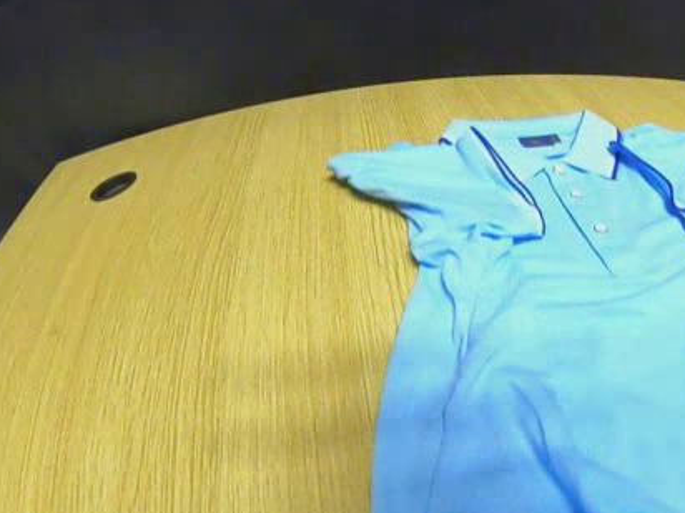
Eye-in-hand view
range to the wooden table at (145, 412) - 0.30 meters
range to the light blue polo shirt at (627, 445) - 0.22 meters
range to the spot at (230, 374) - 0.31 meters
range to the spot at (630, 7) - 0.53 meters
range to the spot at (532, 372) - 0.26 meters
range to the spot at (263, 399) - 0.29 meters
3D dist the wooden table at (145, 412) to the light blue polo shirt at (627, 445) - 0.28 meters
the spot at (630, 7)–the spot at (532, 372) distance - 0.56 meters
